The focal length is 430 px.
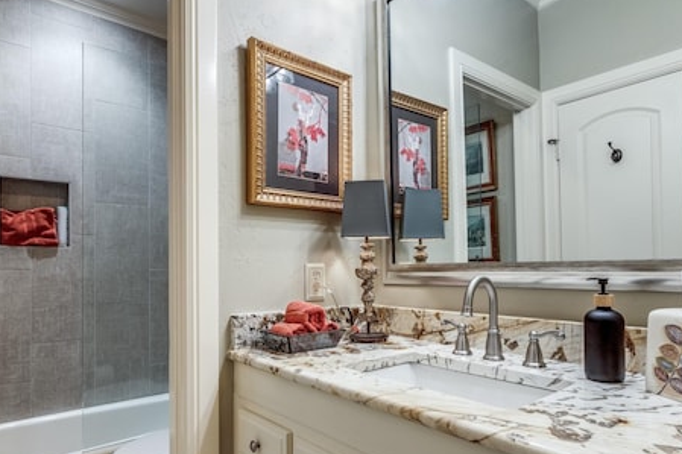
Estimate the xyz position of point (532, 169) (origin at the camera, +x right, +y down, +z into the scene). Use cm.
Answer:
(53, -15, 118)

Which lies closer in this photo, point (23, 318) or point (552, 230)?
point (552, 230)

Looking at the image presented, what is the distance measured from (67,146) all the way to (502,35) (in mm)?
2256

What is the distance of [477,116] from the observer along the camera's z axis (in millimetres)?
1323

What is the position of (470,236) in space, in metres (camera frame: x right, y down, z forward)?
(0.40, 0.03, 1.33)

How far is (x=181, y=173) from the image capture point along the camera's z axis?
1249mm

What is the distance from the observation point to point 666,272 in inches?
35.5

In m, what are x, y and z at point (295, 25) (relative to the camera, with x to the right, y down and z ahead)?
(-0.15, -0.66, 1.51)

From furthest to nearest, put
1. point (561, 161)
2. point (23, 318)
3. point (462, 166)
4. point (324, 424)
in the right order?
point (23, 318)
point (462, 166)
point (561, 161)
point (324, 424)

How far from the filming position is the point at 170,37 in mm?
1339

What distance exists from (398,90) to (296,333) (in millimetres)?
930

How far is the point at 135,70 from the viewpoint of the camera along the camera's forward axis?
8.91 feet

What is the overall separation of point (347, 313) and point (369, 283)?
0.52 ft

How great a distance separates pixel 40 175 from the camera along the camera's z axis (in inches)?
92.8

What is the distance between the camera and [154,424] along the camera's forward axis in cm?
247

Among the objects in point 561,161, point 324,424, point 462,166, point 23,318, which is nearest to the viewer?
point 324,424

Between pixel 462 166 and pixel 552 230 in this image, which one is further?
pixel 462 166

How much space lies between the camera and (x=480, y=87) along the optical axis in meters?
1.34

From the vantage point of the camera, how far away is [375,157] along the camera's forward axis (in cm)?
163

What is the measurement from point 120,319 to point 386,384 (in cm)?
216

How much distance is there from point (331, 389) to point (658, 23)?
1067mm

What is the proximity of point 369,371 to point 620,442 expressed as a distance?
2.13 ft

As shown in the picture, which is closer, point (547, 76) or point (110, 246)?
point (547, 76)
